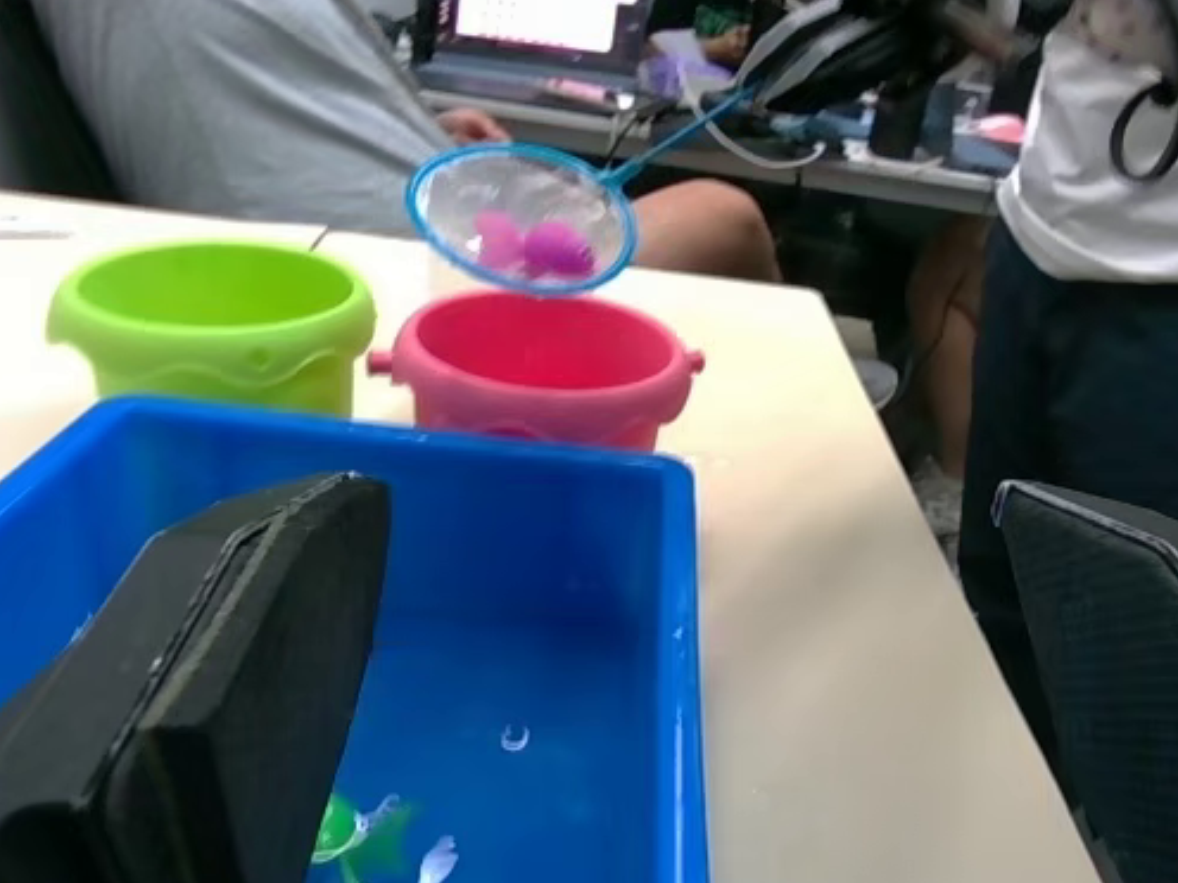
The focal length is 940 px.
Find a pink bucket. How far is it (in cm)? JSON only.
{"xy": [564, 369], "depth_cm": 41.4}
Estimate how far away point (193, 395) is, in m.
0.338
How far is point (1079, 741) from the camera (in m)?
0.081
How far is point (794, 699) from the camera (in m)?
0.349
